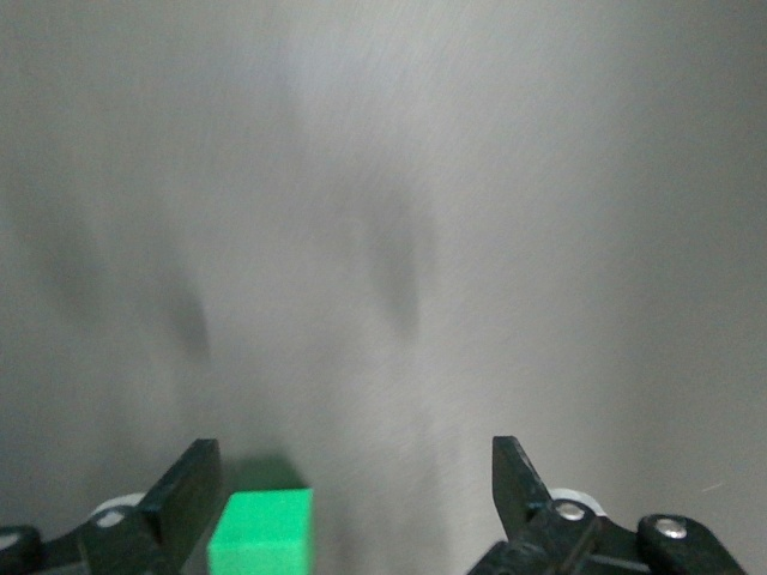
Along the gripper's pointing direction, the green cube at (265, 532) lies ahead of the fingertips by 1.3 centimetres.
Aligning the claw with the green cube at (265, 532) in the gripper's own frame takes 3.7 centimetres left and 3.3 centimetres down.
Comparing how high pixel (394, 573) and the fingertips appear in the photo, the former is lower.
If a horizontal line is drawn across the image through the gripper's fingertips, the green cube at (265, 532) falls below it.
